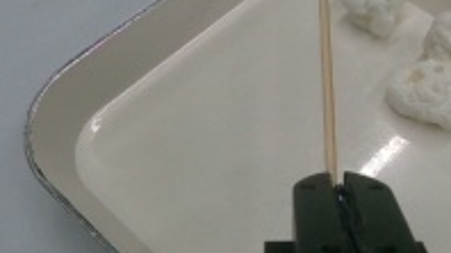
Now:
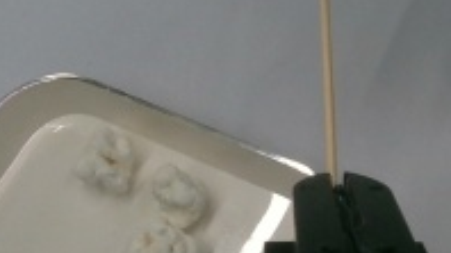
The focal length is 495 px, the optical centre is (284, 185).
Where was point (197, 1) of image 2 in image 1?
out of view
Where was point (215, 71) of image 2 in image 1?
out of view
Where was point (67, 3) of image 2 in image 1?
out of view
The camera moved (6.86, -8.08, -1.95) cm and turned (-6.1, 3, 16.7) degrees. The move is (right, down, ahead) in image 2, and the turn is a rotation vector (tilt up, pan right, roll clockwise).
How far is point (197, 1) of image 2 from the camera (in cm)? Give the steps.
In image 1: out of view, so can't triangulate
Estimated depth ≈ 22.7 cm
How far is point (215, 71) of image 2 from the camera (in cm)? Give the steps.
In image 1: out of view, so can't triangulate
Estimated depth ≈ 21.3 cm
